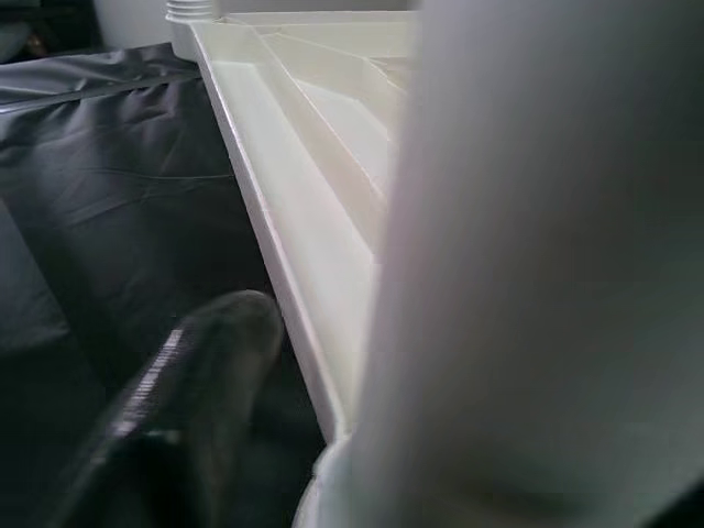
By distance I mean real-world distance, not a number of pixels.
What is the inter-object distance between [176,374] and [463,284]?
64 millimetres

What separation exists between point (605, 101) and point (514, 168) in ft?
0.080

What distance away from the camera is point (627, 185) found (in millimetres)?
94

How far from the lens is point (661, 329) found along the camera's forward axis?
2.56 inches

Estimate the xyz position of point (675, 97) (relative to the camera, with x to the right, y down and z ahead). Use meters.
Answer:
(0.067, -0.033, 0.091)

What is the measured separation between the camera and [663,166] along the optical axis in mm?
91

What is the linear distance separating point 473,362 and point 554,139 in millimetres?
49

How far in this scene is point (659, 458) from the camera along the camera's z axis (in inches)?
3.48

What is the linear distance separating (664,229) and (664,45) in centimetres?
3.9

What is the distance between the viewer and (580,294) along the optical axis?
0.241 ft

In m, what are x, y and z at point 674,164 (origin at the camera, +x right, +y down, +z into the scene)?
(0.066, -0.019, 0.091)

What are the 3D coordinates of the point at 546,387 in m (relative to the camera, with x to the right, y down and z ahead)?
(0.035, 0.024, 0.081)

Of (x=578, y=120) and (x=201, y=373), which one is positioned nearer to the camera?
(x=201, y=373)

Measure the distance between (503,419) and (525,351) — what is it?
0.020 metres

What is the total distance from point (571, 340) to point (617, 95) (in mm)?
60

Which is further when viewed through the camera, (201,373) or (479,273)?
(479,273)

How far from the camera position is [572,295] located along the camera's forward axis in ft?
0.243

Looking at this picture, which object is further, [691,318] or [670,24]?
[670,24]

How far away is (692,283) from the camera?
0.281 feet

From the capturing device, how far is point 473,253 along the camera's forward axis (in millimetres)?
112

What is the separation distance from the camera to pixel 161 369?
0.071 metres
